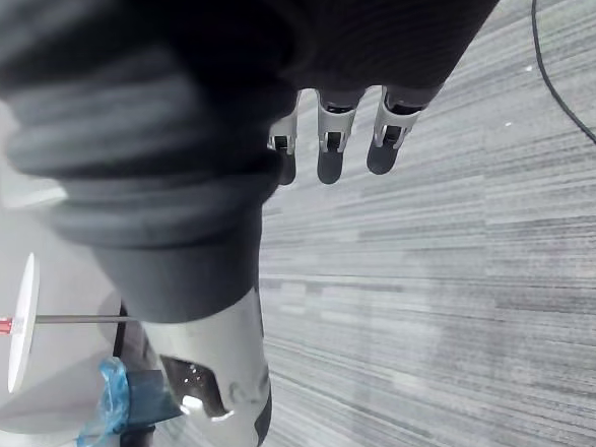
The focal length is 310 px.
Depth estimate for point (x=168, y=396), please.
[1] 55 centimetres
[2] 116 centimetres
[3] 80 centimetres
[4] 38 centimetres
2
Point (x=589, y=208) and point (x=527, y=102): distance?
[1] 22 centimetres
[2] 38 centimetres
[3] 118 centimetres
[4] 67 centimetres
1
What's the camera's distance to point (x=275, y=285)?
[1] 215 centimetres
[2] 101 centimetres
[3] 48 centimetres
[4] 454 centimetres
2
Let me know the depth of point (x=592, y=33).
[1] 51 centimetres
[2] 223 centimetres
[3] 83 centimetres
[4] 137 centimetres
1
